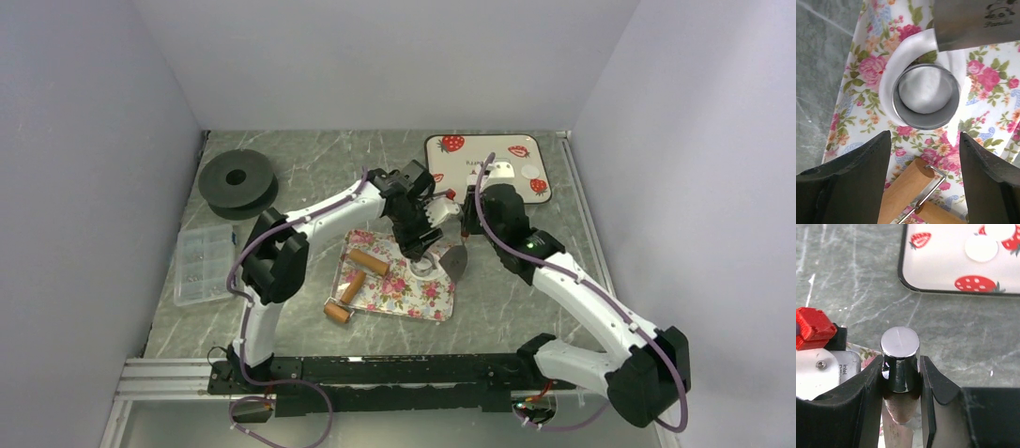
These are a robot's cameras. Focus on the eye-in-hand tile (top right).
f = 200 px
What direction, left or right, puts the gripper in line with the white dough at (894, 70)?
Should be left.
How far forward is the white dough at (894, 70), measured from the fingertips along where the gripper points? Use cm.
The white dough at (894, 70): 6.7 cm.
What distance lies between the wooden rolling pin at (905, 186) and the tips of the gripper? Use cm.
About 9.8 cm.
